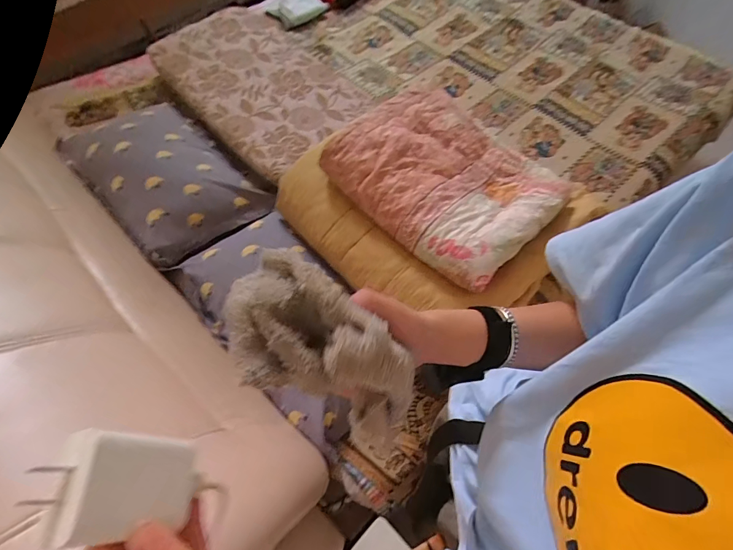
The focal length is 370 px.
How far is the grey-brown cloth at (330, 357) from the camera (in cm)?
25.6
